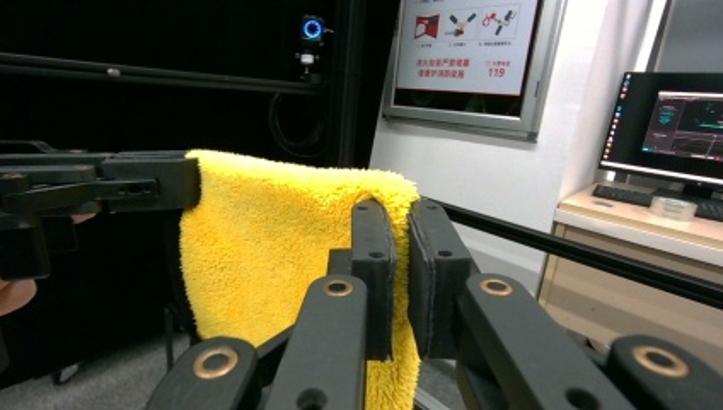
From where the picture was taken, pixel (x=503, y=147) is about 1.3 meters away.
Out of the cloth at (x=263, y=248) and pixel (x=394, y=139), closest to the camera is the cloth at (x=263, y=248).
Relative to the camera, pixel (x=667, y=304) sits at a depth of 1.0 meters.
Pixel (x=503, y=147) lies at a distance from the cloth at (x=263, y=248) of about 1.2 meters.
